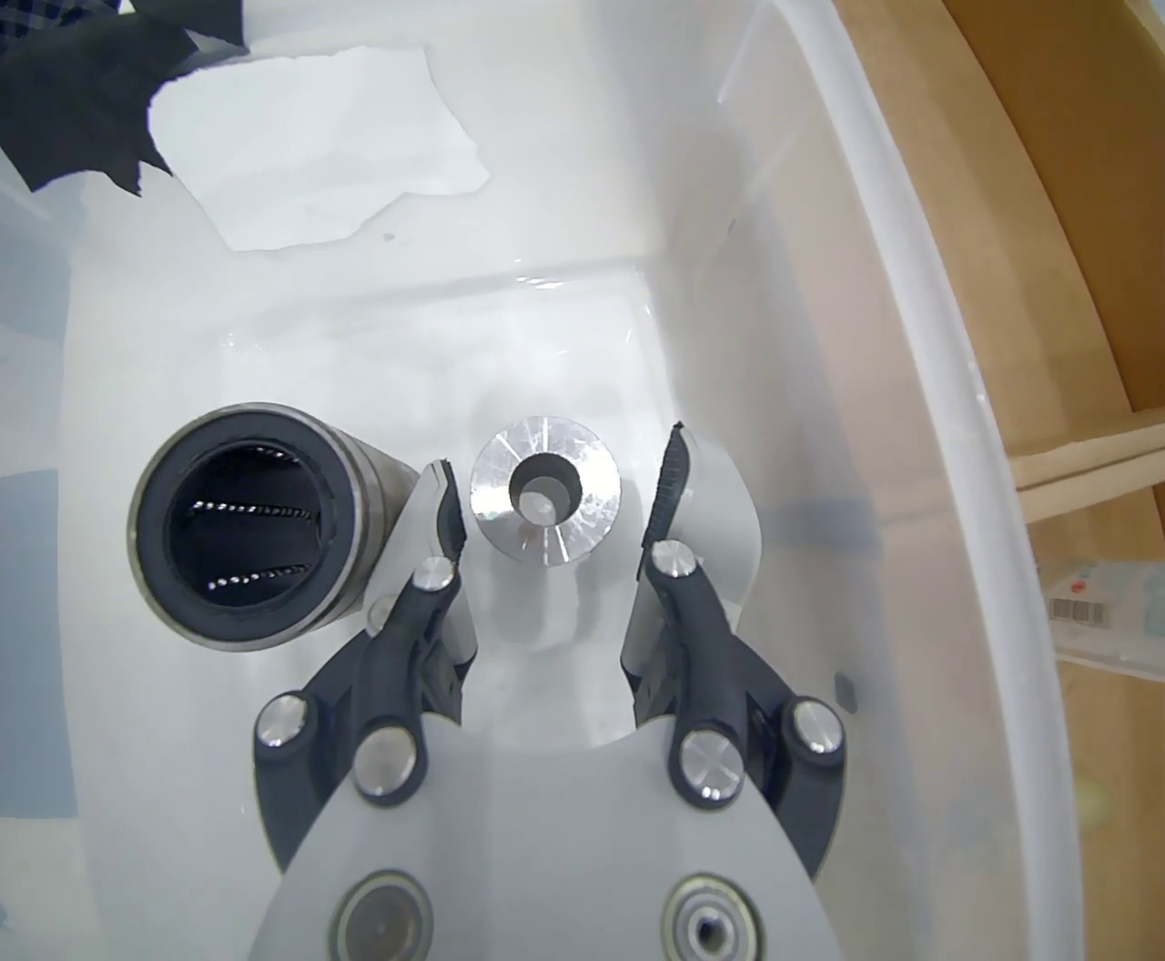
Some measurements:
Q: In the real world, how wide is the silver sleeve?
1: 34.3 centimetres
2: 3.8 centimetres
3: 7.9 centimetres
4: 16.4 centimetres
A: 2
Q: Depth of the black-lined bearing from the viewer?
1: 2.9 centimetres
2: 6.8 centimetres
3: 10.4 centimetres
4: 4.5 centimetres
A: 3
